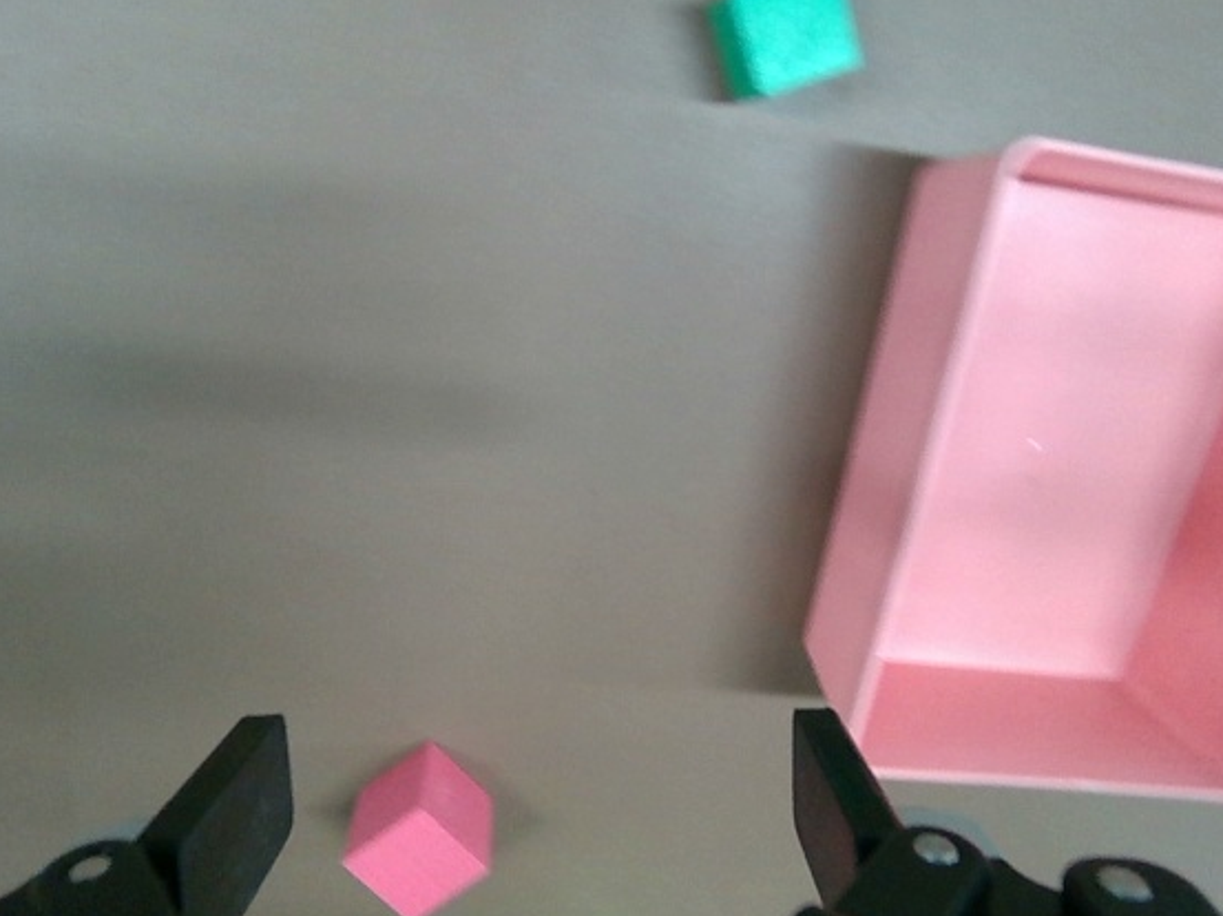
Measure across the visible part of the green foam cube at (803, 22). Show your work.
Physical span ≈ 6.3 cm
Edge pixels: (719, 47), (851, 9)
Span in the image = √((851 - 719)² + (47 - 9)²) = 137 px
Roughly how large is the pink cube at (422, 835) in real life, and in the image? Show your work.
Physical span ≈ 8.7 cm
Edge pixels: (371, 784), (471, 884)
Span in the image = √((471 - 371)² + (884 - 784)²) = 141 px
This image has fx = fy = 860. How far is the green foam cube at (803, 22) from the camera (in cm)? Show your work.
Depth = focal length × physical span / span in the image = 860 × 6.3 / 137 = 39.5 cm
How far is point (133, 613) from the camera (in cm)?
49.1
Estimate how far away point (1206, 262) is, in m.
0.481
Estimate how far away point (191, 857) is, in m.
0.114
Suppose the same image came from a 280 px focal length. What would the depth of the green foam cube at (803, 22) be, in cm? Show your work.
Depth = focal length × physical span / span in the image = 280 × 6.3 / 137 = 12.9 cm
